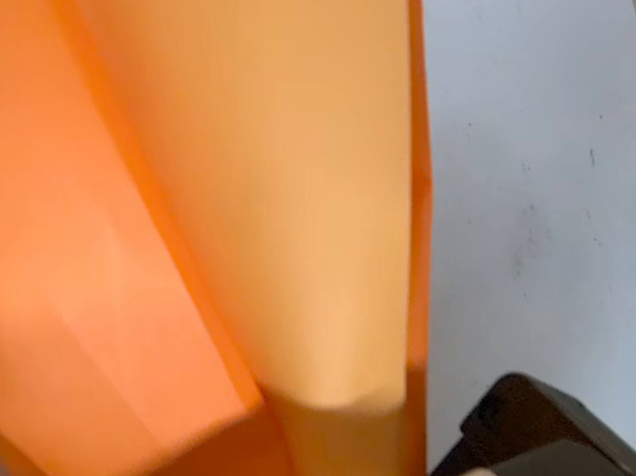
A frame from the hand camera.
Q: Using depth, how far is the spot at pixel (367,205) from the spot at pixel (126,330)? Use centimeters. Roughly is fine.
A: 5
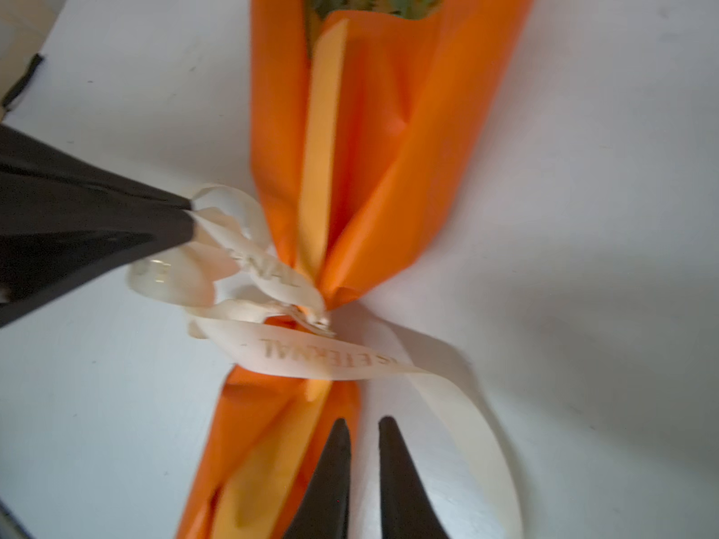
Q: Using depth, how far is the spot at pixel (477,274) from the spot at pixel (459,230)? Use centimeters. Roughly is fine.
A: 3
